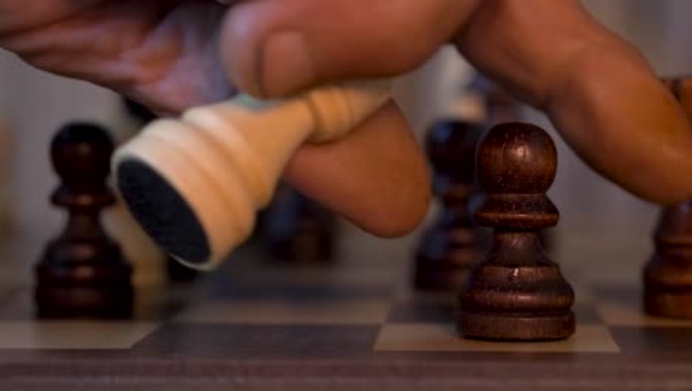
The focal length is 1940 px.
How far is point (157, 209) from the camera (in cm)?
36.5
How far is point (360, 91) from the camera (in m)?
0.383
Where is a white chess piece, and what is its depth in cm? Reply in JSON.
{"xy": [229, 163], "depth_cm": 36.3}
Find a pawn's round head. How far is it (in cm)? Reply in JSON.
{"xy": [516, 160], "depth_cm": 40.4}
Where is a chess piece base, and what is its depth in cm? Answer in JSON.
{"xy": [515, 326], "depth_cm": 40.2}
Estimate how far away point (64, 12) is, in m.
0.394
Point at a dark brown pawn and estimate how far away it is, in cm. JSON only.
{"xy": [516, 243], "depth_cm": 41.0}
